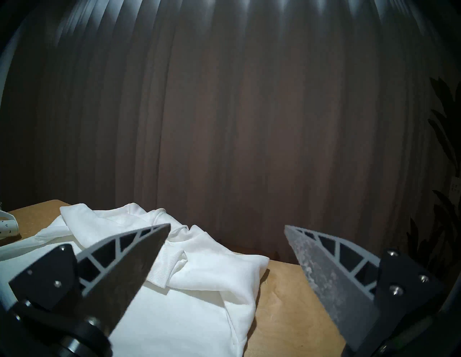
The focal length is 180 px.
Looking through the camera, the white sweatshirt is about 28.8 cm away.
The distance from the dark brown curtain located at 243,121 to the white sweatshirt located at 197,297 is 87.3 cm.
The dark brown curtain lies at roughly 96.9 cm from the camera.
